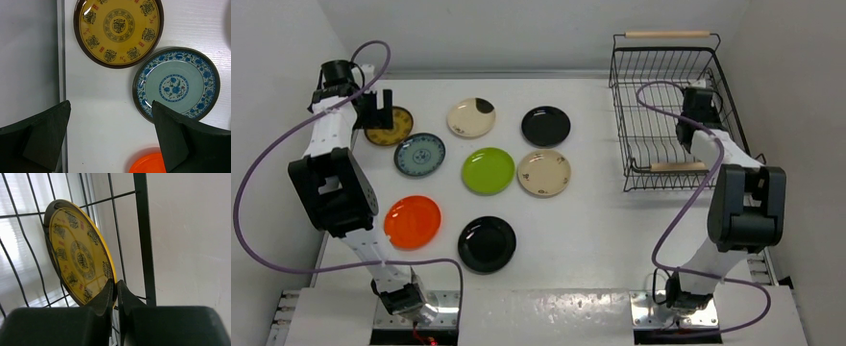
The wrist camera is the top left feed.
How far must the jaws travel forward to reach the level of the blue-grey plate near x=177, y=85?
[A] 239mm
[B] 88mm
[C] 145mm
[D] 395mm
B
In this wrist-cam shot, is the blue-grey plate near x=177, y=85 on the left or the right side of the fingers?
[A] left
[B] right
B
